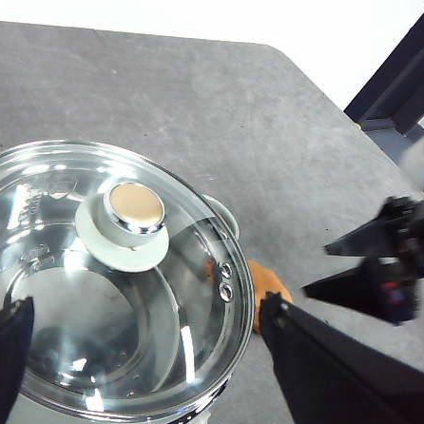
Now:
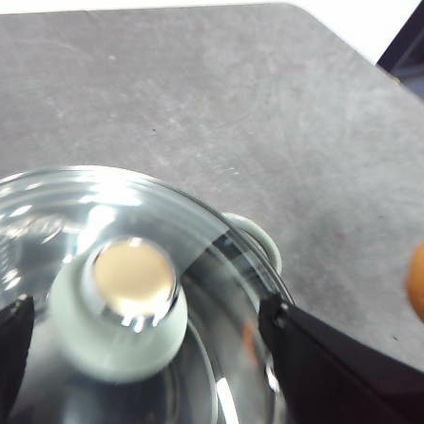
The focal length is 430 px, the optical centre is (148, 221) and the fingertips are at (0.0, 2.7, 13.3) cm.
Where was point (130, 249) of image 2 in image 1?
[136, 188]
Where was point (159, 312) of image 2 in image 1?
[150, 228]
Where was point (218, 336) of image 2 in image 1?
[181, 282]
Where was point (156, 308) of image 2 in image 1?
[149, 226]
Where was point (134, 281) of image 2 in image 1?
[137, 208]
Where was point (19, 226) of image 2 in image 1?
[42, 182]
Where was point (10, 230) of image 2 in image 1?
[36, 184]
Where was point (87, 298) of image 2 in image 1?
[105, 215]
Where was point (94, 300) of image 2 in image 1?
[110, 215]
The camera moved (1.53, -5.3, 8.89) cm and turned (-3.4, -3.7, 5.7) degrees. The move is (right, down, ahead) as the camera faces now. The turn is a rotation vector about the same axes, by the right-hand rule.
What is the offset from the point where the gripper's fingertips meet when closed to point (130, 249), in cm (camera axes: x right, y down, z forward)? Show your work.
Same point in image 1: (136, 188)
Lens distortion: small
With the camera's turn undone = (136, 188) rotated by (3.4, 3.7, -5.7) degrees = (159, 162)
Shift in y = 162 - 249 = -87 px
Pixels from centre = 162 - 221 = -59 px
Depth = (focal length · move down - pixels from centre · move ahead) / shift = (430 · (-5.3) - (-59) · 8.89) / (-87) = (-2279 - (-524.51)) / (-87) = -1754.49 / (-87) = 20.2 cm
Right of the camera = (x - centre x) · depth / focal length = (130 - 148) · 20.2 / 430 = -0.8 cm
Down from the camera = (y - centre y) · depth / focal length = (249 - 221) · 20.2 / 430 = 1.3 cm
From the fingertips = (right, down, depth) - fingertips = (-0.8, 1.3, 20.2) - (0.0, 2.7, 13.3) = (-0.8, -1.4, 6.9) cm
If I closed now, would that point be between the fingertips? no
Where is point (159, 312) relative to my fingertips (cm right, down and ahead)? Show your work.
Same point in image 1: (150, 228)
Lens distortion: small
With the camera's turn undone = (150, 228) rotated by (3.4, 3.7, -5.7) degrees = (177, 201)
Shift in y = 201 - 312 = -111 px
Pixels from centre = 201 - 221 = -20 px
Depth = (focal length · move down - pixels from centre · move ahead) / shift = (430 · (-5.3) - (-20) · 8.89) / (-111) = (-2279 - (-177.8)) / (-111) = -2101.2 / (-111) = 18.9 cm
Right of the camera = (x - centre x) · depth / focal length = (159 - 148) · 18.9 / 430 = 0.5 cm
Down from the camera = (y - centre y) · depth / focal length = (312 - 221) · 18.9 / 430 = 4.0 cm
From the fingertips = (right, down, depth) - fingertips = (0.5, 4.0, 18.9) - (0.0, 2.7, 13.3) = (0.5, 1.3, 5.6) cm
If I closed now, would that point be between the fingertips? no
